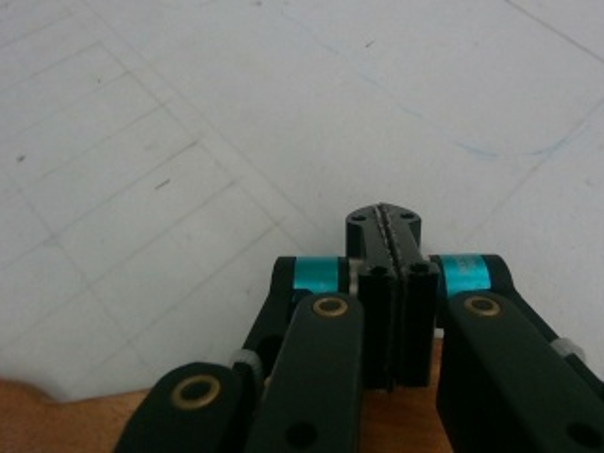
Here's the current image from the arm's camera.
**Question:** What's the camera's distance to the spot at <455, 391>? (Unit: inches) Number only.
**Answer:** 2.6

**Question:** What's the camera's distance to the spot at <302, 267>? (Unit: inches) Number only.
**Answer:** 3.3

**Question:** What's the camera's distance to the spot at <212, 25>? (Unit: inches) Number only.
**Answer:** 5.9

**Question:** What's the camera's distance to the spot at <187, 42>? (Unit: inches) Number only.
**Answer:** 5.8

